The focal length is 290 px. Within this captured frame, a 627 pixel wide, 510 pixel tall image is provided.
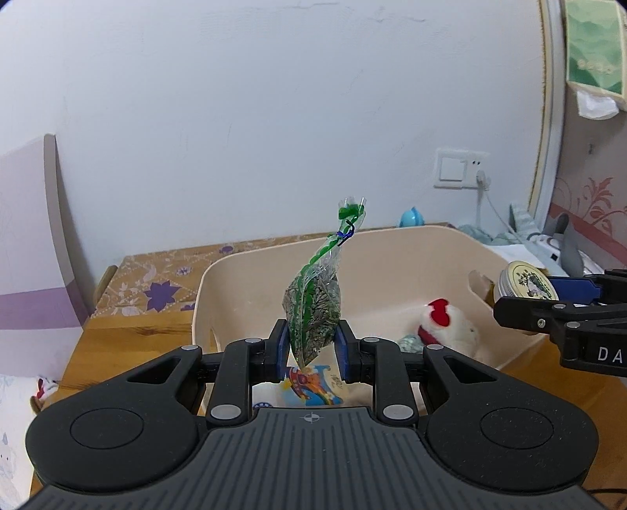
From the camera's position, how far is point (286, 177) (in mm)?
531

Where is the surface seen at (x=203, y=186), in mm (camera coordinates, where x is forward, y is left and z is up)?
(502, 198, 129)

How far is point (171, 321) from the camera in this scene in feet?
1.198

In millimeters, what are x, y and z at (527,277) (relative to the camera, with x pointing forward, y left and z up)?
(159, -146, -14)

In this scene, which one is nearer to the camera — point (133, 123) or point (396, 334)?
point (396, 334)

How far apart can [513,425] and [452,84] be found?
0.660m

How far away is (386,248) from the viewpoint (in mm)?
333

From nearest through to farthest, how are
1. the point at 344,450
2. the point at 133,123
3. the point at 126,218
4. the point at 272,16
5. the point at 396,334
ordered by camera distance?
the point at 344,450 < the point at 396,334 < the point at 272,16 < the point at 133,123 < the point at 126,218

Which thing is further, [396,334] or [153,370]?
[396,334]

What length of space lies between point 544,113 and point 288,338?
918 millimetres

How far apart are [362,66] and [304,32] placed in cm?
12.5

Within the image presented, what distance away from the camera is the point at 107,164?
429 millimetres

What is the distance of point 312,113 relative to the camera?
1.584 ft

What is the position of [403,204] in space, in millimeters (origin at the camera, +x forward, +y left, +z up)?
(612, -200, 113)

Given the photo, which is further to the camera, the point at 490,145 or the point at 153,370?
the point at 490,145

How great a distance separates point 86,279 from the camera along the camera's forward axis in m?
0.517

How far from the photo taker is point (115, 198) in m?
0.464

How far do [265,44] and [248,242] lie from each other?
1.241ft

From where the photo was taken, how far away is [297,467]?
44mm

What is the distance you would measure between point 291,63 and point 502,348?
52.7 cm

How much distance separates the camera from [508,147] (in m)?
0.599

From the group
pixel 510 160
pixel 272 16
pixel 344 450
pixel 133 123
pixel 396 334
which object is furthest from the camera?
pixel 510 160

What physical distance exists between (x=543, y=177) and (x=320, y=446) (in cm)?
93.8
